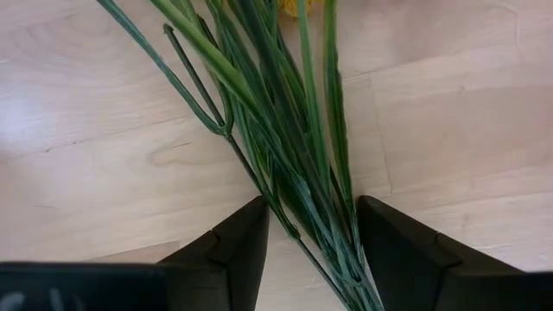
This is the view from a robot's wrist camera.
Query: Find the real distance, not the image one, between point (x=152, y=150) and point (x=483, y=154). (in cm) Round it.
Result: about 12 centimeters
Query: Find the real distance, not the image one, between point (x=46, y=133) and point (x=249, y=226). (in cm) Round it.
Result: about 10 centimeters
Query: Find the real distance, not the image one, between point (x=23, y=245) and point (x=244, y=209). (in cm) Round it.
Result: about 10 centimeters
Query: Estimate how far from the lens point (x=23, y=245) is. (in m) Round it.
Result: about 0.12 meters
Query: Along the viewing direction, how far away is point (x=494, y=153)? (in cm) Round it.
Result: about 10 centimeters
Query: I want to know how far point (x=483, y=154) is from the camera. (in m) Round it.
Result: about 0.10 meters
